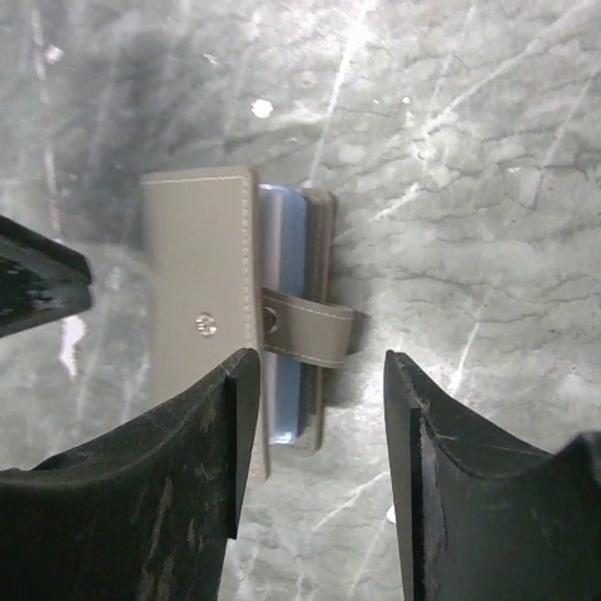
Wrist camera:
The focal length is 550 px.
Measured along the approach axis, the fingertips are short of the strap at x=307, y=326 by twenty-five millimetres.
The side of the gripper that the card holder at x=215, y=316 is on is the left.
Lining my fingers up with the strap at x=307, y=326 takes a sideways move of six millimetres left.
